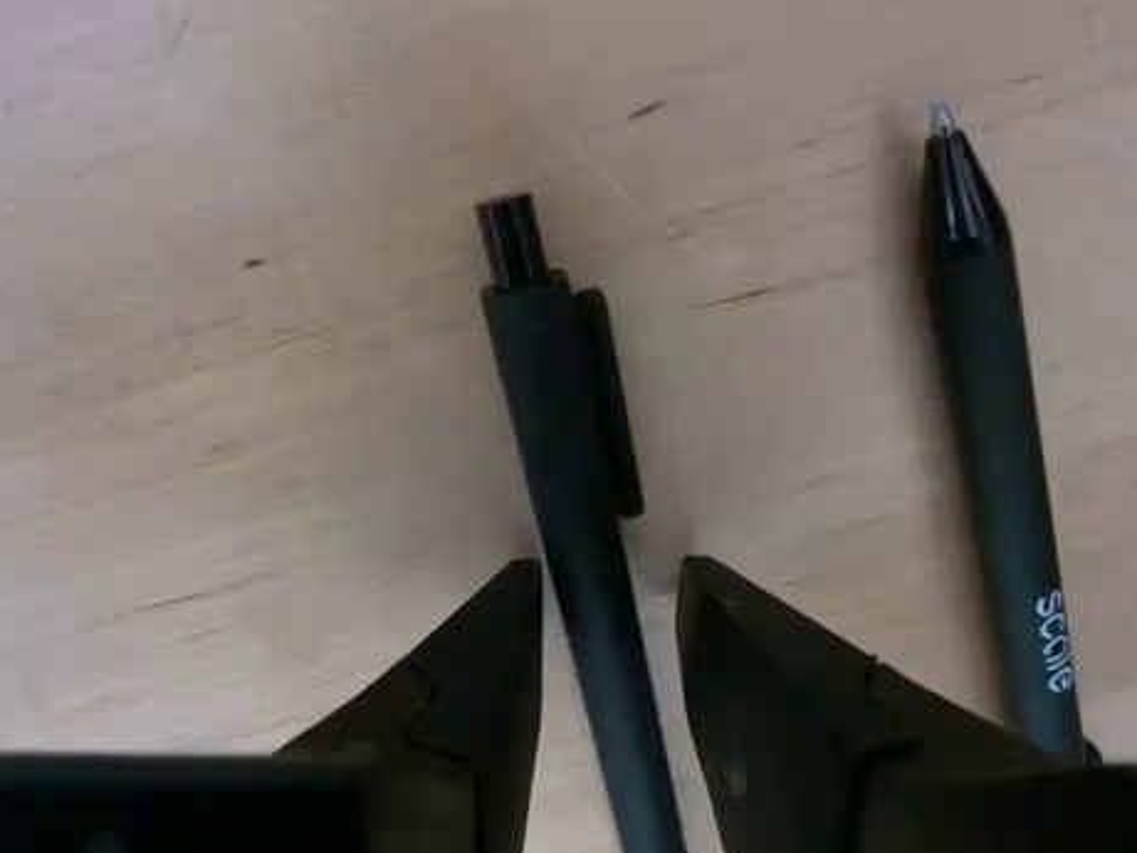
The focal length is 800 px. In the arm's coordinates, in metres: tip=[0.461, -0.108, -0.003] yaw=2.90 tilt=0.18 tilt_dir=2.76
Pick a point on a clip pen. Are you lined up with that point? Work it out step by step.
Clip pen: pixel (569, 569)
Spot straight below the gripper: (590, 593)
Error right in the image ≈ -0.005 m
Error up in the image ≈ 0.008 m
Image right, in the arm's axes = (cos(yaw), sin(yaw)) = (cos(2.90), sin(2.90)) = (-0.971, 0.239)
Image up, in the arm's axes = (-sin(yaw), cos(yaw)) = (-0.239, -0.971)
Move = error right · image right + error up · image up = -0.005 · (-0.971, 0.239) + 0.008 · (-0.239, -0.971) = (0.003, -0.009) m
Goal = tip + move = (0.461, -0.108) + (0.003, -0.009) = (0.464, -0.117) m
Distance to move = √(0.003² + (-0.009)²) = 0.009 m
Lined up (within 0.02 m)? 0.009 < 0.02, so yes
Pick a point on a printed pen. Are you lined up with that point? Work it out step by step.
Printed pen: pixel (999, 424)
Spot straight below the gripper: (590, 593)
Error right in the image ≈ 0.051 m
Error up in the image ≈ 0.024 m
Image right, in the arm's axes = (cos(yaw), sin(yaw)) = (cos(2.90), sin(2.90)) = (-0.971, 0.239)
Image up, in the arm's axes = (-sin(yaw), cos(yaw)) = (-0.239, -0.971)
Move = error right · image right + error up · image up = 0.051 · (-0.971, 0.239) + 0.024 · (-0.239, -0.971) = (-0.055, -0.011) m
Goal = tip + move = (0.461, -0.108) + (-0.055, -0.011) = (0.406, -0.119) m
Distance to move = √((-0.055)² + (-0.011)²) = 0.056 m
Lined up (within 0.02 m)? 0.056 ≥ 0.02, so no
